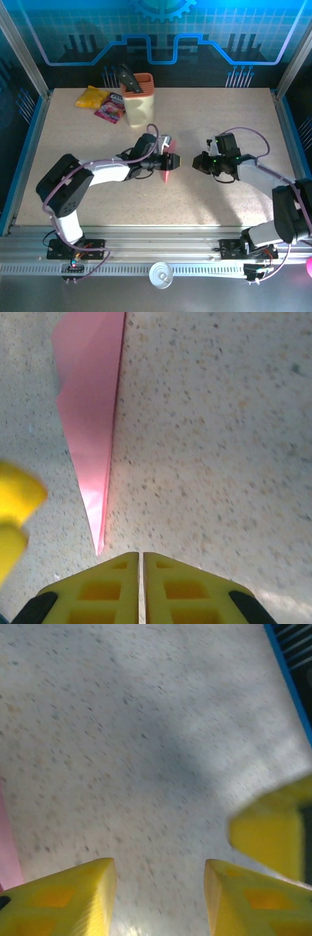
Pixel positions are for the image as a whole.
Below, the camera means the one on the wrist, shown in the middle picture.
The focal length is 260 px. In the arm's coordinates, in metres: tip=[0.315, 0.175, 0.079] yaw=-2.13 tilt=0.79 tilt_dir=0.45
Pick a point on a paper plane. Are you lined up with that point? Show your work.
Paper plane: at (91, 409)
Where the gripper would land if lowered straight down: (220, 523)
Offset right in the picture ≈ -0.111 m
Offset up in the picture ≈ 0.077 m
Picture right, in the arm's axes = (cos(yaw), sin(yaw)) = (cos(-2.13), sin(-2.13)) = (-0.531, -0.848)
Picture up, in the arm's axes = (-sin(yaw), cos(yaw)) = (0.848, -0.531)
Move = offset right * picture right + offset up * picture up = -0.111 * (-0.531, -0.848) + 0.077 * (0.848, -0.531) = (0.124, 0.053) m
Goal = tip + move = (0.315, 0.175) + (0.124, 0.053) = (0.439, 0.228) m
Length of the move = sqrt(0.124^2 + 0.053^2) = 0.135 m
Lined up (within 0.02 m)? 0.135 >= 0.02, so no
